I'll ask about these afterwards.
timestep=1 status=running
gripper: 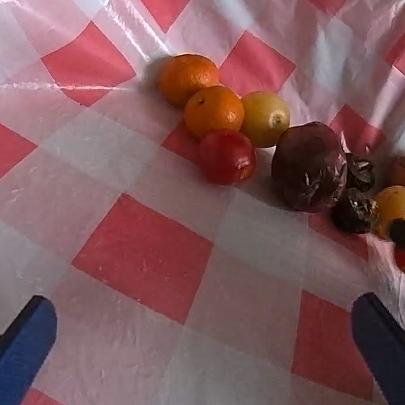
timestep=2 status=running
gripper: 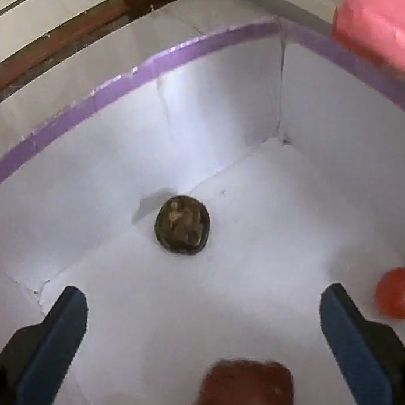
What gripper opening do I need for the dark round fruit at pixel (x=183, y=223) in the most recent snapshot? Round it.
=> 4 cm
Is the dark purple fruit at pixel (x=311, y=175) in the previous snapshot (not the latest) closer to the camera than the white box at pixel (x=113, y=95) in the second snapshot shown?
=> no
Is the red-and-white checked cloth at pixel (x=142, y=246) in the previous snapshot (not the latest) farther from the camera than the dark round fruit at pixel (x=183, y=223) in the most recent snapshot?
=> no
